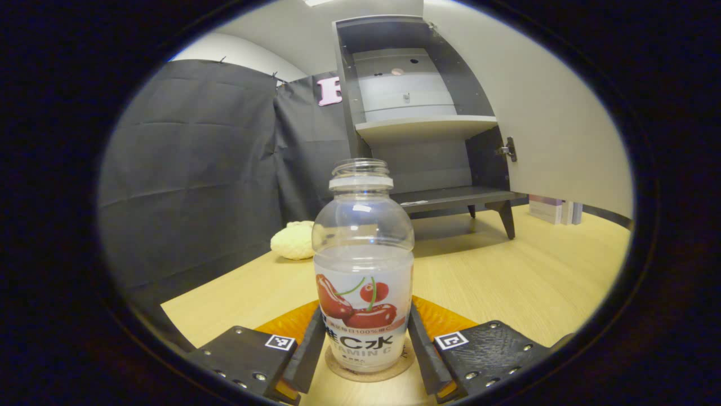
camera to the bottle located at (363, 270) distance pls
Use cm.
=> It's roughly 9.2 cm from the lens.
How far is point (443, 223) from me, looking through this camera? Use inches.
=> Point (443, 223) sits about 23.1 in away.
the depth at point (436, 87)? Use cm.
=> Roughly 52.4 cm.
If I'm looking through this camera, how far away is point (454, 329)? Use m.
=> Somewhere near 0.075 m.
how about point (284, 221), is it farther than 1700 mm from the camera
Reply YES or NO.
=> NO
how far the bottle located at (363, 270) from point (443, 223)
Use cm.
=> roughly 57.5 cm
